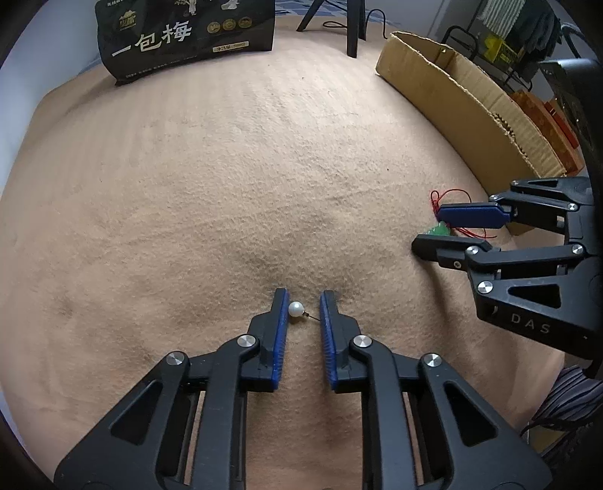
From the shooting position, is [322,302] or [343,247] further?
[343,247]

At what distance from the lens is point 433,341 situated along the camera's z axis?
0.119m

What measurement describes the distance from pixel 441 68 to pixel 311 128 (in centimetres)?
29.3

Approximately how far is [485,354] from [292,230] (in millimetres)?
171

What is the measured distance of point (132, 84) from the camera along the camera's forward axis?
189 mm

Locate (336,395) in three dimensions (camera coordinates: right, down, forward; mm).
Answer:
(18, 85, 104)

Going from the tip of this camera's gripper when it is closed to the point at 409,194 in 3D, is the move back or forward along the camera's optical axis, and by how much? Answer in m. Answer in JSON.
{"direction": "forward", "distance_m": 0.026}

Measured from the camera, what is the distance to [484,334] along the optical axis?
122 mm

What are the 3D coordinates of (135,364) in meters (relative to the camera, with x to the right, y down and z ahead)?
(-0.097, 0.074, 0.094)

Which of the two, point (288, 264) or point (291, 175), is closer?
point (288, 264)

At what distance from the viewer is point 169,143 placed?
15.2 cm

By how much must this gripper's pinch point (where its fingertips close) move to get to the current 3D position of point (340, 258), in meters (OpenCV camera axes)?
(0.022, -0.023, 0.002)

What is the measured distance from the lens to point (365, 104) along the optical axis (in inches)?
7.67

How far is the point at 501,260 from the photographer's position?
0.079 meters

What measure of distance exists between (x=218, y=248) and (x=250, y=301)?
0.115 feet

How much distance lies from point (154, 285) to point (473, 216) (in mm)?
209

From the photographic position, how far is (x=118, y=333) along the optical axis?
3.86 inches

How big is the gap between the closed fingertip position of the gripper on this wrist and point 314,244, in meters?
0.032

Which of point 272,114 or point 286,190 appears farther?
point 272,114

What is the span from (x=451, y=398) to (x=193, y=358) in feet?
0.298

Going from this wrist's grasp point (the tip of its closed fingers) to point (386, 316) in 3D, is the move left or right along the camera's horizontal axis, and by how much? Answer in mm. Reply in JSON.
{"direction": "right", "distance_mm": 49}

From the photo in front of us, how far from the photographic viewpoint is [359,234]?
0.139m

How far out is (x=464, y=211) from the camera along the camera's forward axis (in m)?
0.133

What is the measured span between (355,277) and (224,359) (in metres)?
0.085

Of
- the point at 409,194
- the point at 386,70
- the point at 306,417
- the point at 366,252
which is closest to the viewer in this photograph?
the point at 306,417

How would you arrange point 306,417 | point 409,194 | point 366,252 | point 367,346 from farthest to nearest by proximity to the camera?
point 409,194, point 366,252, point 306,417, point 367,346

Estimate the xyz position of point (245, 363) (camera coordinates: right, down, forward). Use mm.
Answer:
(-20, 44, 71)
